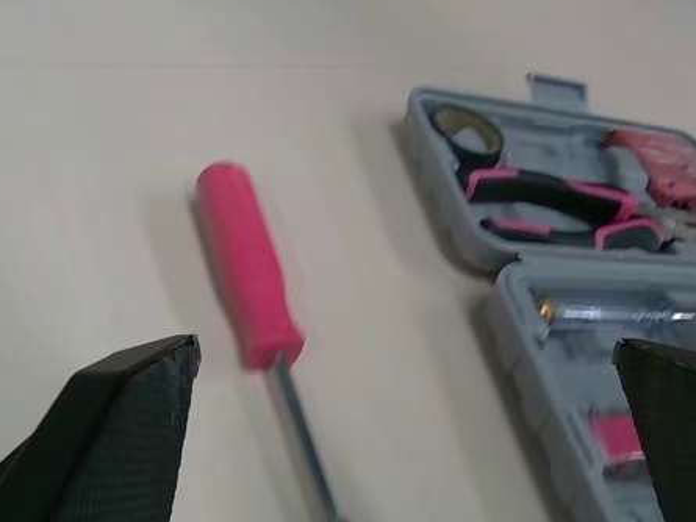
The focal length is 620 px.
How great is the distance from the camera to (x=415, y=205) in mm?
271

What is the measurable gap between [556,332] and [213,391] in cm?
12.9

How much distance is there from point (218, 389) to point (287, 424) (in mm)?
23

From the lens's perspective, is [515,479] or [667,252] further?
[667,252]

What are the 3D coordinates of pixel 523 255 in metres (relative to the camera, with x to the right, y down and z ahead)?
(0.070, -0.002, 0.245)

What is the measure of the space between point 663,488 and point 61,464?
0.08m

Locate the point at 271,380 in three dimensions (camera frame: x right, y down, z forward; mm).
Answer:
(-24, 37, 189)

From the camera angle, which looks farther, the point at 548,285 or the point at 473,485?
the point at 548,285

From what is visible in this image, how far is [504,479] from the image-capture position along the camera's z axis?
18.5 centimetres

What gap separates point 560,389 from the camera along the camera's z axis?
0.20 metres

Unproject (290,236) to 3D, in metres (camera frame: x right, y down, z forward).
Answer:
(-0.022, -0.009, 0.236)

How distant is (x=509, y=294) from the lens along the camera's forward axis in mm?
224

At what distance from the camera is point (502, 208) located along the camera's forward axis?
0.945 ft

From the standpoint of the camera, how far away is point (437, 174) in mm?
280

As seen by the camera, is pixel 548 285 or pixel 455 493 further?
pixel 548 285

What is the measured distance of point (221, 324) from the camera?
19.9 cm

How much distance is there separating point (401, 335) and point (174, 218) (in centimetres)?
9.3

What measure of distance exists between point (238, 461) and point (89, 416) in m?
0.11

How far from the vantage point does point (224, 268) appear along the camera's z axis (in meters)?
0.21

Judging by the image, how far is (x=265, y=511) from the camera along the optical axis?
6.29 inches

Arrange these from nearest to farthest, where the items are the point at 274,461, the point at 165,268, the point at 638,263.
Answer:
1. the point at 274,461
2. the point at 165,268
3. the point at 638,263

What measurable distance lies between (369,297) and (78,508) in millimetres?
169

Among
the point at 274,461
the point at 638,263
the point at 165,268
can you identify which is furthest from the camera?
the point at 638,263
